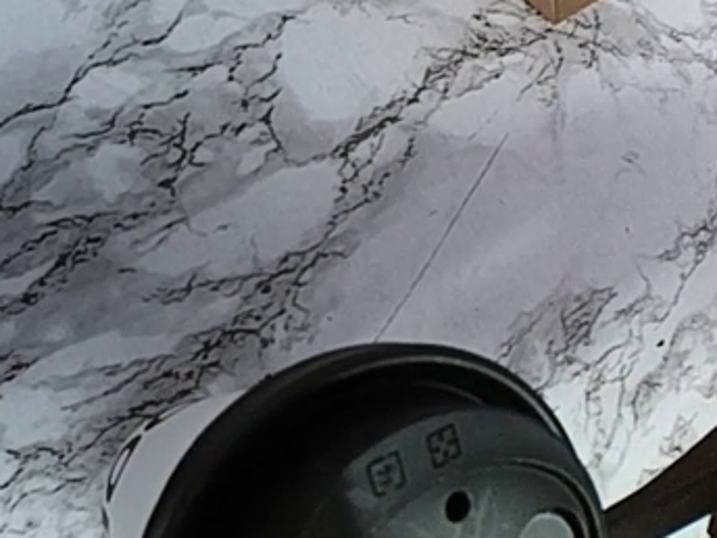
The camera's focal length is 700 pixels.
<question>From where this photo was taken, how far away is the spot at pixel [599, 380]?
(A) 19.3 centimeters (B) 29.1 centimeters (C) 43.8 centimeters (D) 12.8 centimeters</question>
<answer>B</answer>
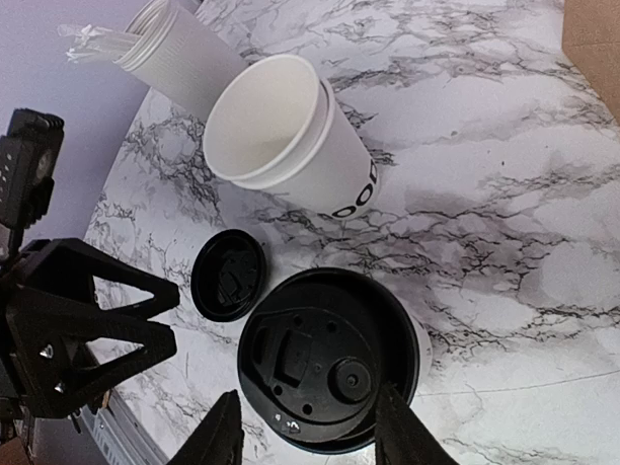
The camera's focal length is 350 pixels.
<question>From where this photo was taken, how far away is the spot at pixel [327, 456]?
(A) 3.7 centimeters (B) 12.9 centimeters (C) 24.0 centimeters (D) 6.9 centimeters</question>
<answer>C</answer>
